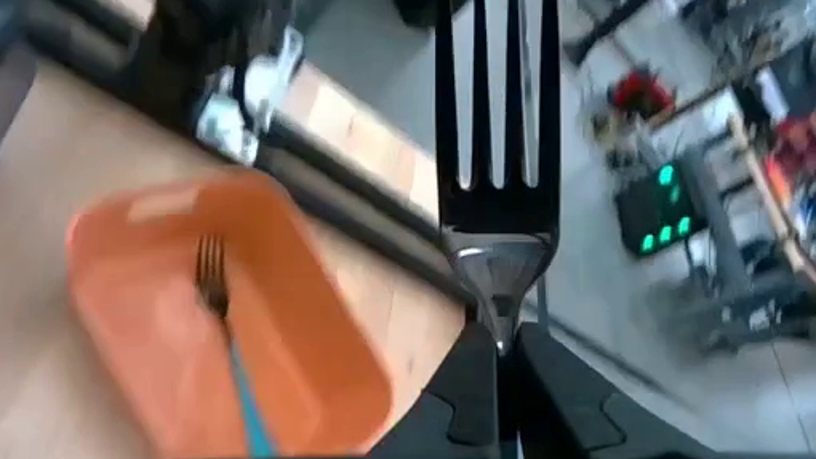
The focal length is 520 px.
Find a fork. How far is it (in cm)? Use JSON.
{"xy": [500, 221], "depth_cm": 10.5}
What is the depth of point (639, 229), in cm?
333.8
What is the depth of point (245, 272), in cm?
39.4
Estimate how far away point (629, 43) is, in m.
4.873
